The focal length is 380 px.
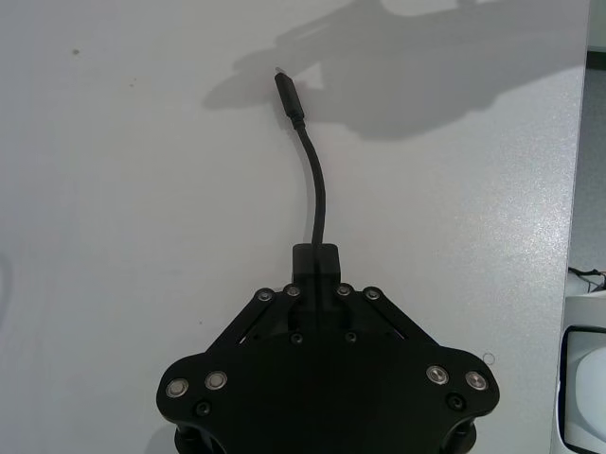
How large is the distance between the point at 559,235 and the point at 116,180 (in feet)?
0.781

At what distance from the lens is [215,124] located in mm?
227

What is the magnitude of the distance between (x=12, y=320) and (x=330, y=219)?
0.180 meters

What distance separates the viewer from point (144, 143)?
23.0 cm

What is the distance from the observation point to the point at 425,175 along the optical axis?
0.192 m

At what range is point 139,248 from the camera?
0.669ft

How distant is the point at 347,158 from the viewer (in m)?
0.203

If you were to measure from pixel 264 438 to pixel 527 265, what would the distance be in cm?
14.1

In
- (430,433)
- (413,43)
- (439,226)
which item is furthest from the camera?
(413,43)

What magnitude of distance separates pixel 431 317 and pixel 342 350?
0.074 metres

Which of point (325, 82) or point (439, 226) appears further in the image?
point (325, 82)

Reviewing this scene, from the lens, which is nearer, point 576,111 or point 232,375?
point 232,375

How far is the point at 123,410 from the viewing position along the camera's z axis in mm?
173

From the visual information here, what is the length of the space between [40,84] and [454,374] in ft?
1.047

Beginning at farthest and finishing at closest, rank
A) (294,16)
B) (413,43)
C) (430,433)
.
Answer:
(294,16), (413,43), (430,433)

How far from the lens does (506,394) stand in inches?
5.91

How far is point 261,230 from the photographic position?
195mm

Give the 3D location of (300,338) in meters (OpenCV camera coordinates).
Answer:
(-0.001, 0.033, 0.114)

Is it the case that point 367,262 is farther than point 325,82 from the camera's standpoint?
No

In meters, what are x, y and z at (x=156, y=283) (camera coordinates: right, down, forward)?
(-0.077, 0.027, 0.195)

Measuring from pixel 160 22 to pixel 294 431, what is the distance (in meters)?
0.290

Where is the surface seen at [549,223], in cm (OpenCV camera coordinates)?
(11.5, -0.4, 17.2)

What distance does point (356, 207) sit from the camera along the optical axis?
19.1cm
